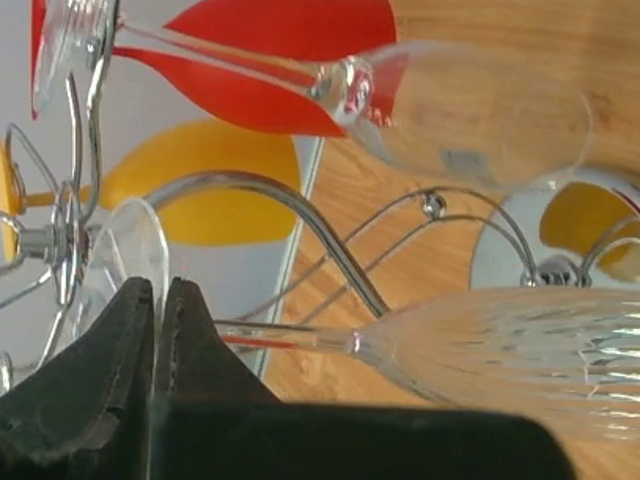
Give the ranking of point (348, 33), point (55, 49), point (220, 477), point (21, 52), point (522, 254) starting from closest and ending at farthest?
1. point (220, 477)
2. point (55, 49)
3. point (348, 33)
4. point (522, 254)
5. point (21, 52)

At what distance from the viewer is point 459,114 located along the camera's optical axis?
0.891 feet

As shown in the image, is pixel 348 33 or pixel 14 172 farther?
pixel 14 172

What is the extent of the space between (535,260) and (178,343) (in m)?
0.393

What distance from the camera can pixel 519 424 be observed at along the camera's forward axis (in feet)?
0.123

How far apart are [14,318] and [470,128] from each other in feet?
1.864

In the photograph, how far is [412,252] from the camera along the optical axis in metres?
0.582

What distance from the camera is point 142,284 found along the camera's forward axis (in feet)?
0.437

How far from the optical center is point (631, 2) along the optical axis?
442 mm

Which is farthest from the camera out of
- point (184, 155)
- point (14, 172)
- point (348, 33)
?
point (184, 155)

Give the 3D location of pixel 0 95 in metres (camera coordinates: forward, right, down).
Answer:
(0.596, -0.303, -0.138)

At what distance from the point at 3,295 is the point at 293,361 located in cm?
31.2

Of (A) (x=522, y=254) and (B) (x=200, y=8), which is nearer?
(B) (x=200, y=8)

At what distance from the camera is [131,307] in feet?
0.383

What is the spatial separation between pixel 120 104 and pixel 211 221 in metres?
0.333

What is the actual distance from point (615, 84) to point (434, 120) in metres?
0.226

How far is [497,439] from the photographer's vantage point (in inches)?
1.43

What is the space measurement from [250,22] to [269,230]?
5.55 inches

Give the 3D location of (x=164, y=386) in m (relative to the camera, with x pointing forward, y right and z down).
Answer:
(0.087, -0.020, 0.019)

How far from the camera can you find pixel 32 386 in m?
0.082

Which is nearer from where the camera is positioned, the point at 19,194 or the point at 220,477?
the point at 220,477

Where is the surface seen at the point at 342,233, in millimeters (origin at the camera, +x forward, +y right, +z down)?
(663, 18, -7)

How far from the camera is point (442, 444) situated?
0.116 ft
